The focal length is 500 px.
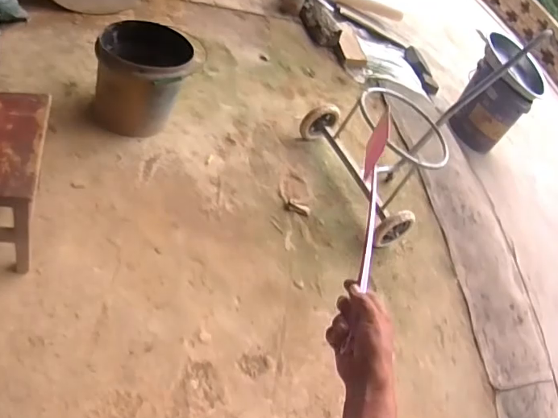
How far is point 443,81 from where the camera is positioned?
2.40m

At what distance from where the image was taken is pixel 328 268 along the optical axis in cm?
139.7

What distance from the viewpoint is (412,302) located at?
1.43 meters

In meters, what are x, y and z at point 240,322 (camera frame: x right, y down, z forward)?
(-0.086, 0.264, 1.147)

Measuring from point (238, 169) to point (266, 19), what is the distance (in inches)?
38.32

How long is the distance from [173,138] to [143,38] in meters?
0.30

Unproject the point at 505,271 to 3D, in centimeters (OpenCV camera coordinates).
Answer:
(83.0, 17.8, 163.2)

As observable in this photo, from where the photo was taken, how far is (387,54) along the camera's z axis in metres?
2.26

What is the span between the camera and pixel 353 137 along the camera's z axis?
1828 mm

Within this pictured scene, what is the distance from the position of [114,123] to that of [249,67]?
2.295ft

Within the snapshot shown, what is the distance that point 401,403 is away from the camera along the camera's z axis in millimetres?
1237

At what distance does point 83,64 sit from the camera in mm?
1518

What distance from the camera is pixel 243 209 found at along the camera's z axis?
1.36 metres

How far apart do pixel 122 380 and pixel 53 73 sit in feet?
3.35

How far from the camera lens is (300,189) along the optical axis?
1.50 meters

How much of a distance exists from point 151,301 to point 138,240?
0.544 ft

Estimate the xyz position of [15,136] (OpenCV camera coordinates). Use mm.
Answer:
(-496, -153, 857)
